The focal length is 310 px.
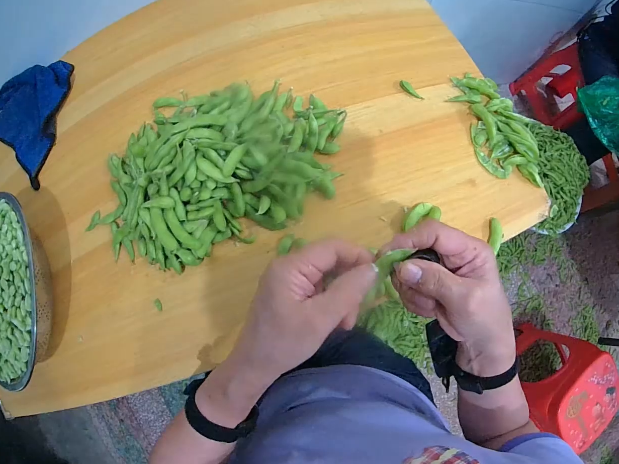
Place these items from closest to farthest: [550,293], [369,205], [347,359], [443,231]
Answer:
[443,231], [369,205], [347,359], [550,293]

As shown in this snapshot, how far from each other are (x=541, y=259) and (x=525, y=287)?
0.490ft

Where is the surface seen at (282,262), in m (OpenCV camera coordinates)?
(-0.018, 0.021, 0.207)

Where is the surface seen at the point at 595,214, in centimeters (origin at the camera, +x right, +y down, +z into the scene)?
(137.8, -8.1, 102.8)

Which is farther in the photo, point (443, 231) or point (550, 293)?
point (550, 293)

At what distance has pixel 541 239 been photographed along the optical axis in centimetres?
102.3

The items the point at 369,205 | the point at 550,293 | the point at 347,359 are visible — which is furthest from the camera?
the point at 550,293

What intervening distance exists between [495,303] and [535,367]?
3.726 feet

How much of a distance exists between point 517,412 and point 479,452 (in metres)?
0.093

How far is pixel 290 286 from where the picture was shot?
19.3 cm

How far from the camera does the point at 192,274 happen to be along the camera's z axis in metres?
0.306

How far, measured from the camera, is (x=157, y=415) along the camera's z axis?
0.750ft

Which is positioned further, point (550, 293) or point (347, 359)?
point (550, 293)

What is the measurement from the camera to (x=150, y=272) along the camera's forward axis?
0.305 meters

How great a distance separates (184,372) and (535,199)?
0.461m

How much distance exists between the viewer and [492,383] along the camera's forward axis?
22.3 centimetres

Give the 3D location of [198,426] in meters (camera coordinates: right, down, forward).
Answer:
(-0.099, 0.157, 0.206)

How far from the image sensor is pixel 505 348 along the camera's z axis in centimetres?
19.9

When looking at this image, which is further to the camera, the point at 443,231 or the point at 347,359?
the point at 347,359

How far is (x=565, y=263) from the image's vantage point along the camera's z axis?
998mm

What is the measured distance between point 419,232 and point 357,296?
6.1 centimetres

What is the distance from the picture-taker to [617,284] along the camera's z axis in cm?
96.1

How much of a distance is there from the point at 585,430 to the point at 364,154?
967mm
